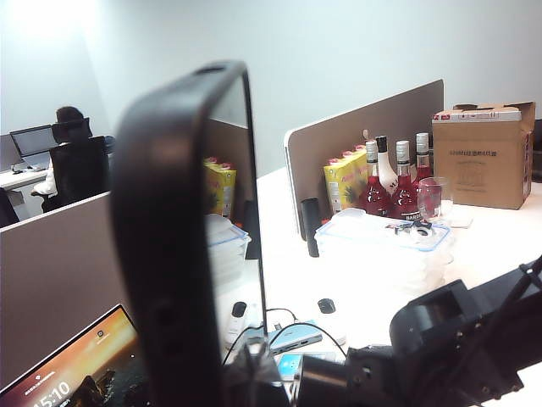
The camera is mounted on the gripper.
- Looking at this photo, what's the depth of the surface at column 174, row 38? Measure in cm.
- About 335.2 cm from the camera.
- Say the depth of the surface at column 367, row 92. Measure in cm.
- I'd say 235.0 cm.
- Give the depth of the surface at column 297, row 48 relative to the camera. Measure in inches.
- 100.5 in from the camera.
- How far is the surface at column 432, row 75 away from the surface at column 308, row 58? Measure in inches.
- Approximately 32.3 in.
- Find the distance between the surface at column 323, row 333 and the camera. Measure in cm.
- Its depth is about 73.9 cm.
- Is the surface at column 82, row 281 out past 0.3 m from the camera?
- Yes.
